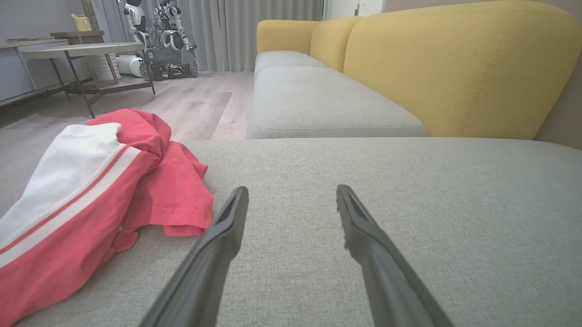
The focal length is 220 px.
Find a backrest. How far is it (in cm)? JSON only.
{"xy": [469, 61], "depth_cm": 57.8}
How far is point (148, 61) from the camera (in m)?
2.62
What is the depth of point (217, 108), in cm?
183.3
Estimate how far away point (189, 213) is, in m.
0.23
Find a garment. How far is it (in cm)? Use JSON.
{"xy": [116, 183], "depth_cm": 20.1}
